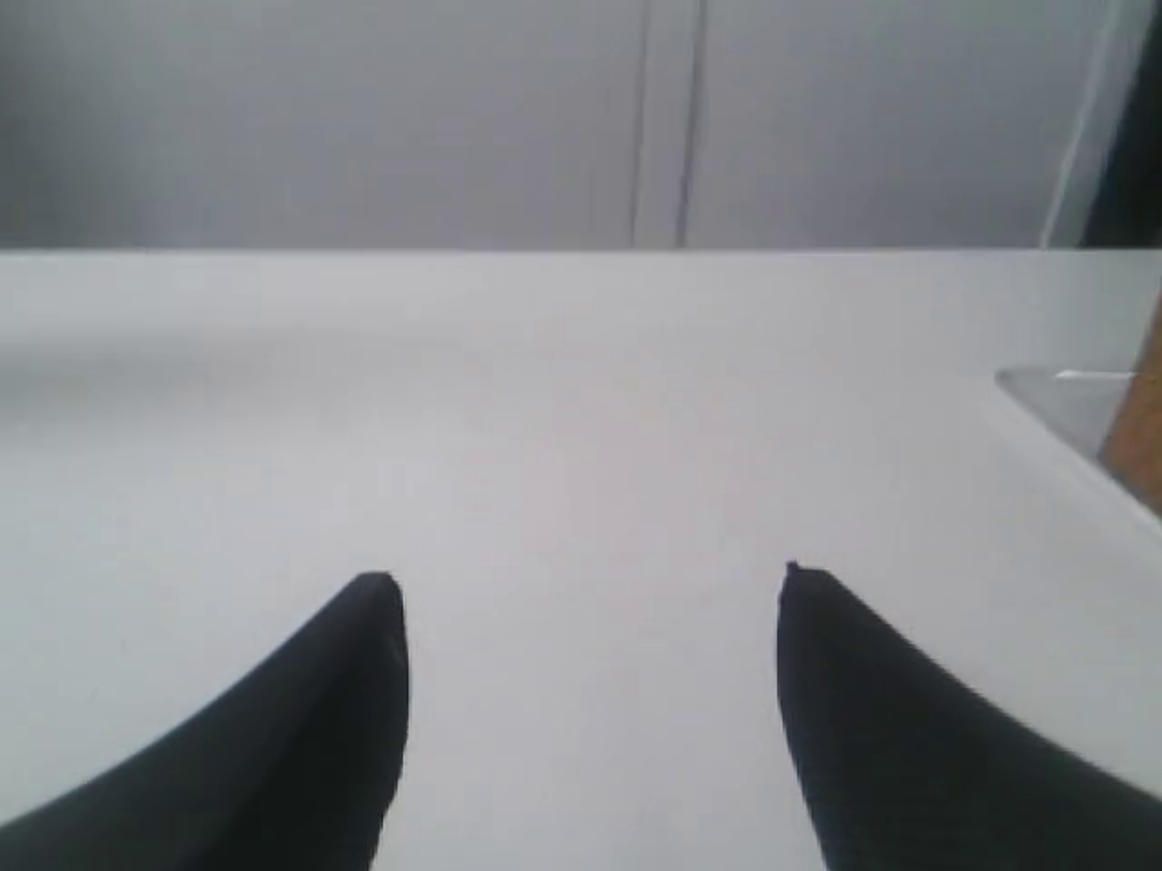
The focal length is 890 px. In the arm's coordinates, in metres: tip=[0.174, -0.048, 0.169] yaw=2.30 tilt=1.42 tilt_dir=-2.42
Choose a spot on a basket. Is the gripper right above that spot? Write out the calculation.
Basket: pixel (1144, 409)
Going straight down, the gripper lands: below the image
Gap right in the image ≈ 0.265 m
Gap up in the image ≈ 0.267 m
Image right, in the arm's axes = (cos(yaw), sin(yaw)) = (cos(2.30), sin(2.30)) = (-0.666, 0.746)
Image up, in the arm's axes = (-sin(yaw), cos(yaw)) = (-0.746, -0.666)
Move = gap right × image right + gap up × image up = 0.265 × (-0.666, 0.746) + 0.267 × (-0.746, -0.666) = (-0.376, 0.020) m
Goal = tip + move = (0.174, -0.048) + (-0.376, 0.020) = (-0.202, -0.028) m
Distance to move = √((-0.376)² + 0.020²) = 0.377 m
Lined up (within 0.02 m)? 0.377 ≥ 0.02, so no
